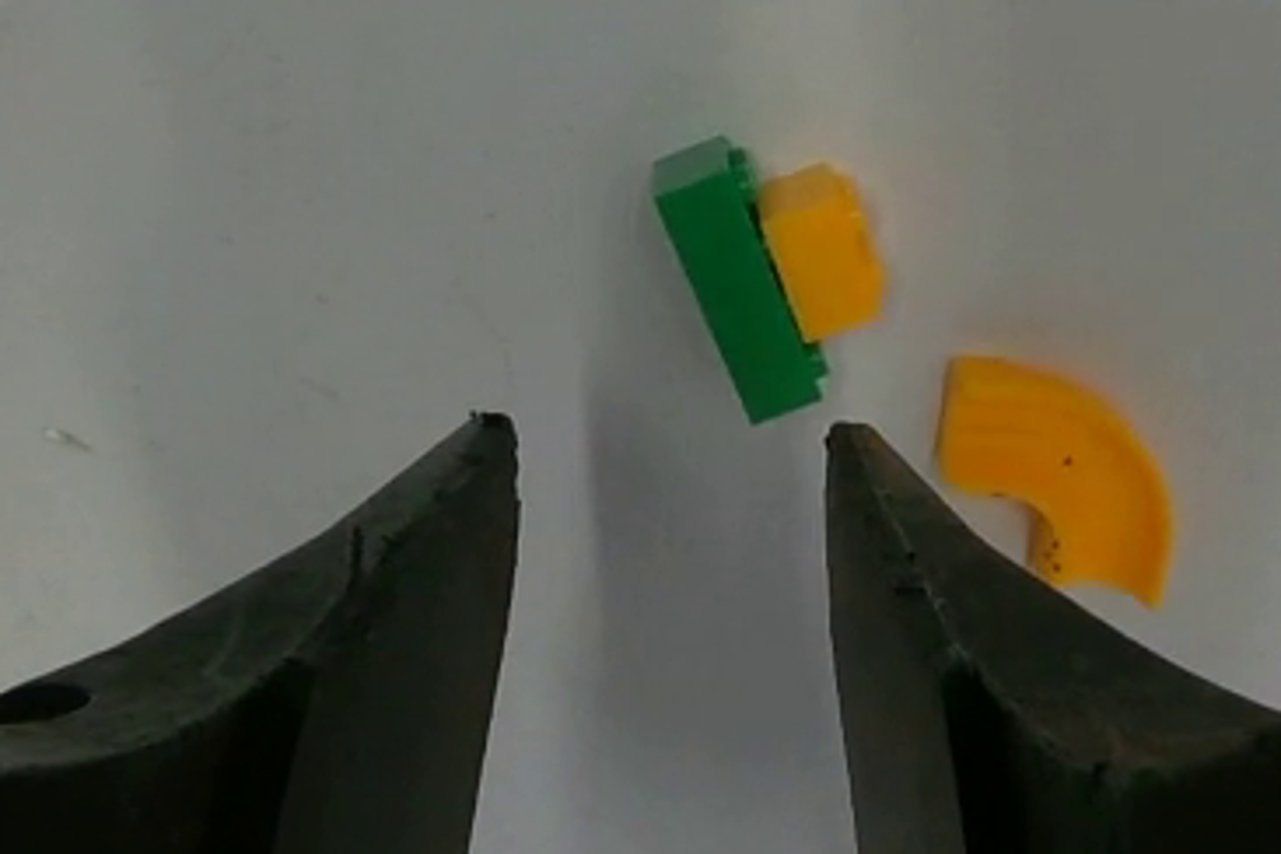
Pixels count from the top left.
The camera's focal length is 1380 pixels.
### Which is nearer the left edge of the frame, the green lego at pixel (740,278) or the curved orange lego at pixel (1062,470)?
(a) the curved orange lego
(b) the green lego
(b)

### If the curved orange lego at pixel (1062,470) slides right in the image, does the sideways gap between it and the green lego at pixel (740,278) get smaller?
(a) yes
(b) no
(b)

